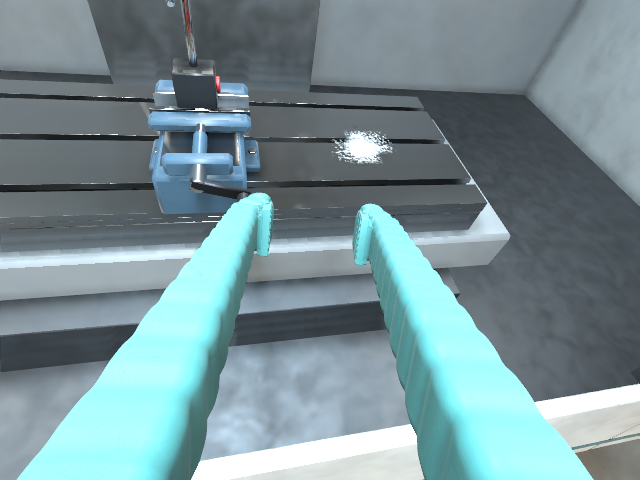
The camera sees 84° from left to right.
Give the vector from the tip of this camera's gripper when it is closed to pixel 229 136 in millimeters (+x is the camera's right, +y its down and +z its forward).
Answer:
(-136, -151, 249)

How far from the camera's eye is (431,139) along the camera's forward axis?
2.531ft

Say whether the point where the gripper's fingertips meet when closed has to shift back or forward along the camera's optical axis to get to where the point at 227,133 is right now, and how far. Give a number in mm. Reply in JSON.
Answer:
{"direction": "forward", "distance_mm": 254}

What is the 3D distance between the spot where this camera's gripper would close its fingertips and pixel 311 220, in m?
0.305

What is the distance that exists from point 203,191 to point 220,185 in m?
0.023

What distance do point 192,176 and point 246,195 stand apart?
2.79 inches

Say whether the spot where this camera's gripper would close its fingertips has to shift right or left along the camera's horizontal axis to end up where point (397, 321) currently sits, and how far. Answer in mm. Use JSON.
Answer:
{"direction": "right", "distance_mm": 38}

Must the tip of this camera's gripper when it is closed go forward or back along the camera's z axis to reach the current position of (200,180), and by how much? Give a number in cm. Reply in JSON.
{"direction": "forward", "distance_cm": 14.4}

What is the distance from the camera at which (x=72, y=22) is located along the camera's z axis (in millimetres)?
1216

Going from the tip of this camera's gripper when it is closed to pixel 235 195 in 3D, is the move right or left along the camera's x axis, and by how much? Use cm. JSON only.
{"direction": "left", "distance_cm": 10.8}

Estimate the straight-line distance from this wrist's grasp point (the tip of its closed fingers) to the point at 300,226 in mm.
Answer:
313

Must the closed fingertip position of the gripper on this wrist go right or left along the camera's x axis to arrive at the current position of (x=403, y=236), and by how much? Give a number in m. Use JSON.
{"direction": "right", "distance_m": 0.061}

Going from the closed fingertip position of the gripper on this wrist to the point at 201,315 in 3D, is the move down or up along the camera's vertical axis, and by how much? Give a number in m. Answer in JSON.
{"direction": "down", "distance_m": 0.033}

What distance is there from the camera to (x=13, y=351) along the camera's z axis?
2.007 ft

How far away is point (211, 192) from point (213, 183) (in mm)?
13

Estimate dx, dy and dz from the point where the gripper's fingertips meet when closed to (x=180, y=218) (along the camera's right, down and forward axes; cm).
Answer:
(-21.1, -2.3, 24.7)

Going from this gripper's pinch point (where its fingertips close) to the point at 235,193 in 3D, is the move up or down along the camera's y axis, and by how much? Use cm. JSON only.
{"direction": "up", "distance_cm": 5.1}

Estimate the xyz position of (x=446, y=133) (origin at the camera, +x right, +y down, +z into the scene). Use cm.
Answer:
(51.3, -43.2, 143.5)

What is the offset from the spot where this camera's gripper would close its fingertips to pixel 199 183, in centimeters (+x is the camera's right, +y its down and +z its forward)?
(-14.7, -6.1, 14.5)

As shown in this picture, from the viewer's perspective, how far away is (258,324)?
0.695 m
